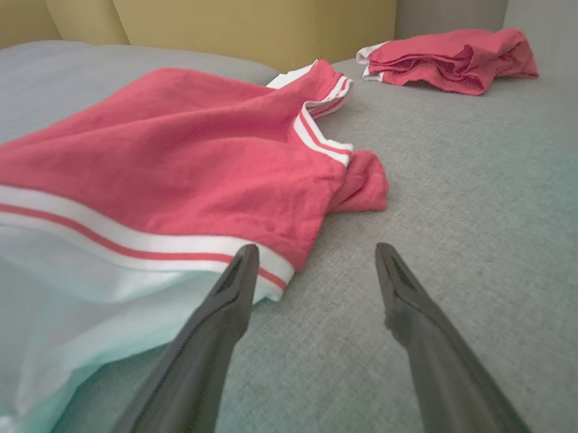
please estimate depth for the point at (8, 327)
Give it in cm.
9.9cm.
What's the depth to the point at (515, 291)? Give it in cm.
12.2cm.
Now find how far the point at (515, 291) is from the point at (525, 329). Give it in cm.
1.8cm.
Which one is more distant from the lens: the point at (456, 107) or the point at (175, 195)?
The point at (456, 107).
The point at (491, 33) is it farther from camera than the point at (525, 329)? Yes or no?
Yes.
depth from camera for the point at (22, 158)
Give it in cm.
11.4cm.
